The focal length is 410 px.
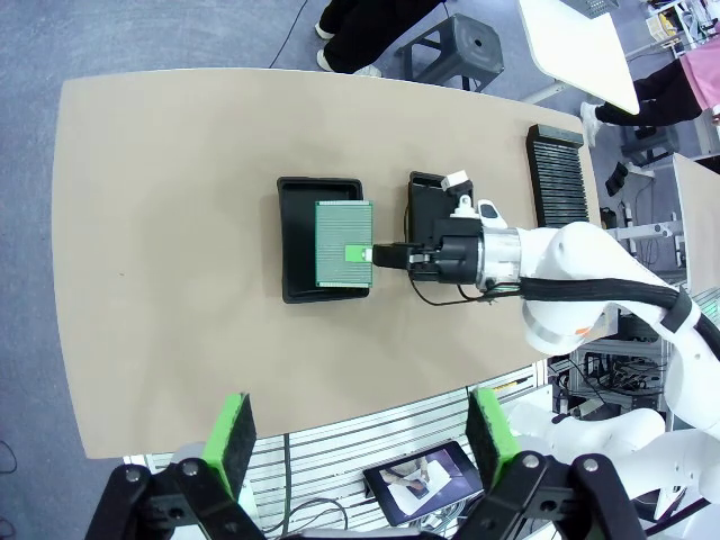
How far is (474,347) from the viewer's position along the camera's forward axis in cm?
76.1

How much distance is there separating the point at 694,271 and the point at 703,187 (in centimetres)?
48.5

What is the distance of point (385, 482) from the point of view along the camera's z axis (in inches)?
30.85

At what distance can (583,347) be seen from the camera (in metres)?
1.889

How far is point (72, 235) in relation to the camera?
0.485 meters

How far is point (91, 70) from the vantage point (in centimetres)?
117.1

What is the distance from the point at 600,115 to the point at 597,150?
0.289 meters

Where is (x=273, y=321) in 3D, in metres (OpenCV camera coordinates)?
(-0.132, 0.070, 0.608)

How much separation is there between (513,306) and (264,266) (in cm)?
51.3

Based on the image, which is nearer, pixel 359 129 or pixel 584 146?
pixel 359 129

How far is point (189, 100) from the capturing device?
0.558 m

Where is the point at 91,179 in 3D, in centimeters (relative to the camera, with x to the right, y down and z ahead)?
(-39.8, -14.2, 49.7)

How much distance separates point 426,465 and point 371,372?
1.086 ft

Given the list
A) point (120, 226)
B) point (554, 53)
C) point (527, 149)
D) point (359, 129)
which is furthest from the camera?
point (554, 53)

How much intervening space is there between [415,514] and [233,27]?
177.4 centimetres

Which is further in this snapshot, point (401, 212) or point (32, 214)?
point (32, 214)

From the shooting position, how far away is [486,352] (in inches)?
30.47

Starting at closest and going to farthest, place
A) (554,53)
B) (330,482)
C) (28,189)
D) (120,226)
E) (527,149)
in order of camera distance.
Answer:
1. (120,226)
2. (330,482)
3. (527,149)
4. (554,53)
5. (28,189)

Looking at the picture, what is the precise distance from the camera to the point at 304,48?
152.6 centimetres

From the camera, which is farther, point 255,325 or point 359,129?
point 359,129

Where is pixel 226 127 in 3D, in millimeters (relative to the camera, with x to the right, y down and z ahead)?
(-209, -231, 583)

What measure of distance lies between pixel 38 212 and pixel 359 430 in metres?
1.304

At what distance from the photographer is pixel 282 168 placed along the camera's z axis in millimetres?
619
